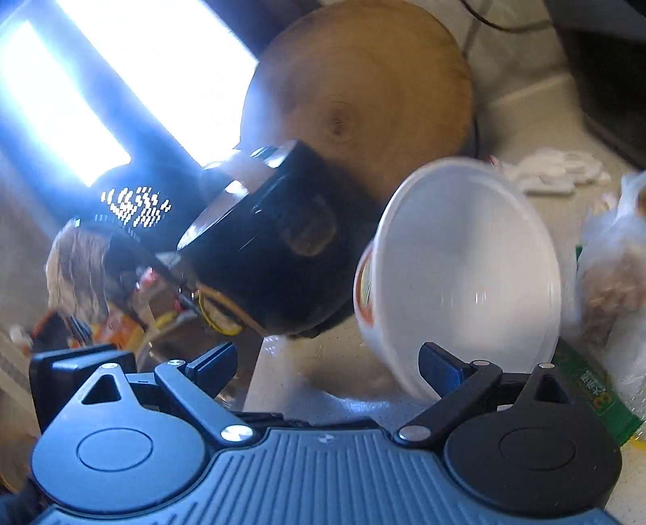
the round wooden board near (359, 85) depth from viewpoint:
351mm.
Euclidean distance the round wooden board near (359, 85) to the spot at (220, 158):
215mm.
line length the spot at (254, 186) to the black bin near (275, 242):
56mm.
nearer the camera, the spot at (254, 186) or the spot at (521, 117):
The spot at (254, 186).
the spot at (386, 46) to the spot at (304, 114) dist:
164mm.
point-to-point distance the spot at (266, 270)–the spot at (521, 117):
491mm.
